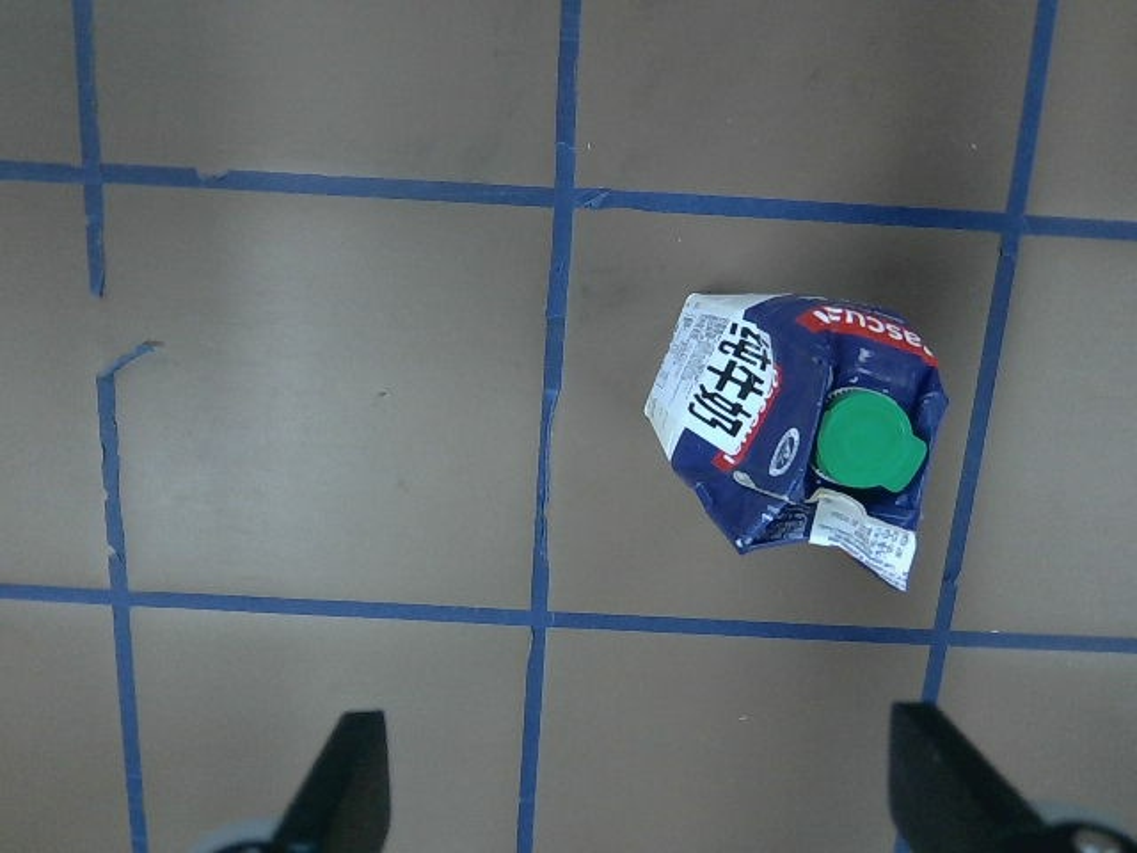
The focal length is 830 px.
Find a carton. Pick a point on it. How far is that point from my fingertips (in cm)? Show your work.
Where the fingertips would meet: at (632, 724), depth ≈ 16.0 cm
Carton: at (779, 418), depth ≈ 28.9 cm
Ahead = object depth - fingertip depth = 28.9 - 16.0 = 12.9 cm
Right of the fingertips ≈ 6.0 cm
Down from the fingertips ≈ -6.0 cm
Distance = sqrt(ahead^2 + right^2 + down^2) = sqrt(12.9^2 + 6.0^2 + (-6.0)^2) = 15.4 cm
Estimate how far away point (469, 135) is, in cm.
42.0
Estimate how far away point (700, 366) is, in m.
0.358
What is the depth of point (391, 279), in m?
0.437
